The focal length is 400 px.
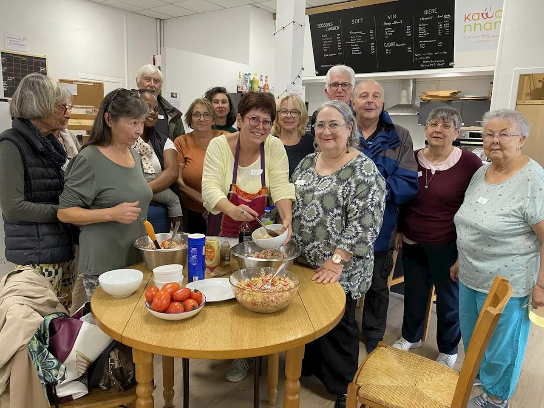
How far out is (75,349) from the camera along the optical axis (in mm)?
1389

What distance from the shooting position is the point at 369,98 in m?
2.28

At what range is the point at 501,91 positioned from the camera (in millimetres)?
3904

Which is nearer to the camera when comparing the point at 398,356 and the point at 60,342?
the point at 60,342

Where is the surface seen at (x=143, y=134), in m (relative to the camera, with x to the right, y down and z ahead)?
(-0.83, -0.45, 2.58)

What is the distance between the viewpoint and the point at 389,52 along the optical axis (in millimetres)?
5246

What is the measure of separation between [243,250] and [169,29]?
6.19 metres

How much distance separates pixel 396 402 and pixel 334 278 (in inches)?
20.9

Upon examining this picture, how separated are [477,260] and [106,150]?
1871 millimetres

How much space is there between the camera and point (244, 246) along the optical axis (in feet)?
6.14

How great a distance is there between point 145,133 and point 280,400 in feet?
5.96

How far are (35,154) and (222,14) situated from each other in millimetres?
5151

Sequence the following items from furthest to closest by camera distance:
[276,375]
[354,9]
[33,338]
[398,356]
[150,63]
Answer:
[150,63]
[354,9]
[276,375]
[398,356]
[33,338]

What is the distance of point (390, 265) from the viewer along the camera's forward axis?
2.58m

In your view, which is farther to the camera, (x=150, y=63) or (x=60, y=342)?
(x=150, y=63)

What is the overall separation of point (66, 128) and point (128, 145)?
741 millimetres

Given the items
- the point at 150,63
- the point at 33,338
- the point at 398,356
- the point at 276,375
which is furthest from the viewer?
the point at 150,63

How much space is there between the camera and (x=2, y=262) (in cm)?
307

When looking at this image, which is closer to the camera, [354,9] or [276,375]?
[276,375]

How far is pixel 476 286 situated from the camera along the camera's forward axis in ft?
6.73

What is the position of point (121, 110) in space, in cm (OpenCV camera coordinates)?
(-64, -40, 171)

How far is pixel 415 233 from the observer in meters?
2.47

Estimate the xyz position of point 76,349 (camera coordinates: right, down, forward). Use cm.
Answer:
(-68, 51, 139)
